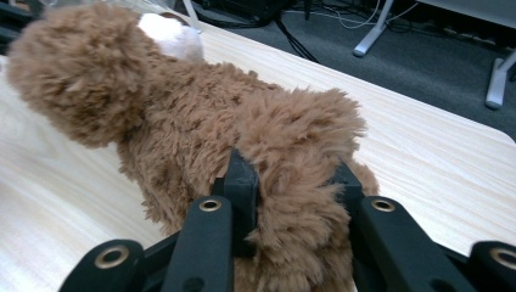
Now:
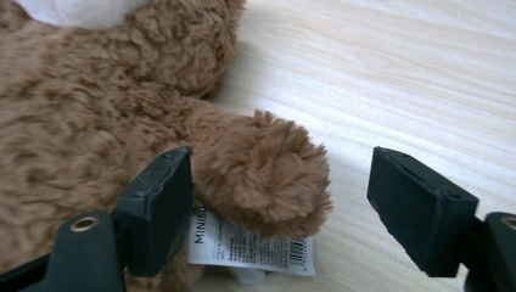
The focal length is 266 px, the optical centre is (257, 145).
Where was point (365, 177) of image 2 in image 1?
hidden
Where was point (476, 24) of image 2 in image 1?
[378, 137]
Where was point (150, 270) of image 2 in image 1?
on the gripper
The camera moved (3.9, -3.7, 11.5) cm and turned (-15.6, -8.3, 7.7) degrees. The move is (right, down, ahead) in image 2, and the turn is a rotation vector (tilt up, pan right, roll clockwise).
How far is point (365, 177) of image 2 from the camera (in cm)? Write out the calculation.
Match in image 1: hidden, so can't triangulate
Depth ≈ 16.8 cm
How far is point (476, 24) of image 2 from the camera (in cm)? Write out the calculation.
Match in image 1: (378, 137)
Lens distortion: small
Corrected for the turn = (378, 137) rotated by (15.6, 8.3, -7.7) degrees = (429, 36)
Shift in x = 429 − 476 = -47 px
Pixels from centre = 429 − 257 = 172 px
Depth = (focal length × move right − pixels from centre × move ahead) / shift = (266 × 3.9 − 172 × 11.5) / (-47) = (1037.4 − 1978) / (-47) = -940.6 / (-47) = 20.0 cm
